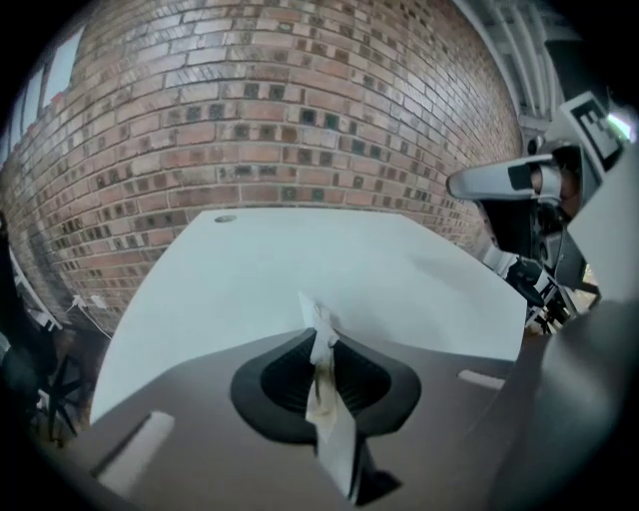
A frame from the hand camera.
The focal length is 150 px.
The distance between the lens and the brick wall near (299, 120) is 35.0 centimeters.
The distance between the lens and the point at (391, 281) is 22.0 centimeters.
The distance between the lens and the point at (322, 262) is 24.0 centimeters.
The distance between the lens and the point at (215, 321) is 12.9 centimeters.
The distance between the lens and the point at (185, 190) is 34.1 centimeters.
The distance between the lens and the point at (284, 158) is 40.0 centimeters.
